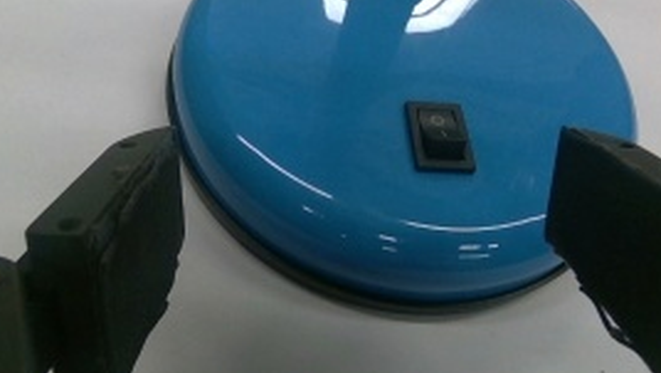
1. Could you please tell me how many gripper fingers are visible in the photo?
There are two gripper fingers visible.
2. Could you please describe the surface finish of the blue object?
Smooth and glossy
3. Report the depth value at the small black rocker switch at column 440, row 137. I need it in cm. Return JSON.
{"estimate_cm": 13.5}
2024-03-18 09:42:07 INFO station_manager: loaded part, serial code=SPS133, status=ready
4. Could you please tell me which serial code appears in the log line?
The serial code in the log line is SPS133.
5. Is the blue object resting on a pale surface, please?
Yes, it is.
